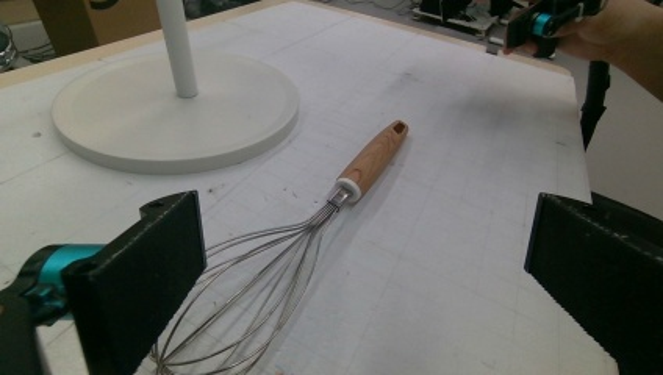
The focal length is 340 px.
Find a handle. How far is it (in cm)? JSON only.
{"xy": [360, 175], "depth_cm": 24.0}
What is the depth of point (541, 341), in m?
0.184
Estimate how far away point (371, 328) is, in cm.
17.7
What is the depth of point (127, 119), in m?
0.273
